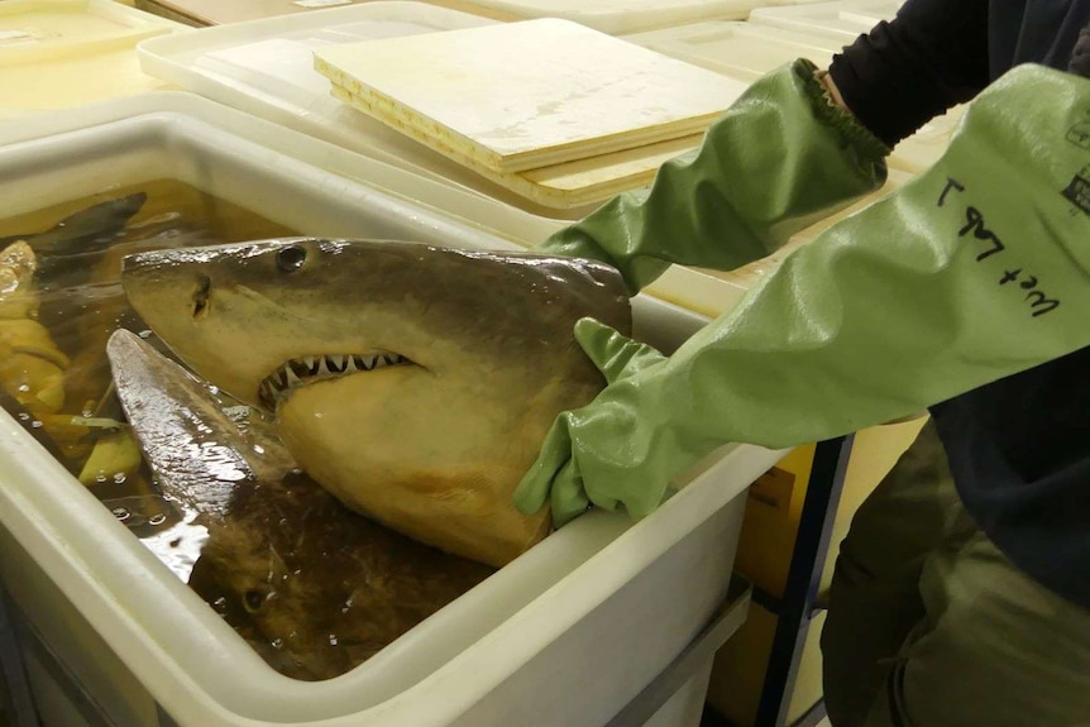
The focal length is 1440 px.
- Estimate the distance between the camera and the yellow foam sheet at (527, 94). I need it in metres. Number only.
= 1.73
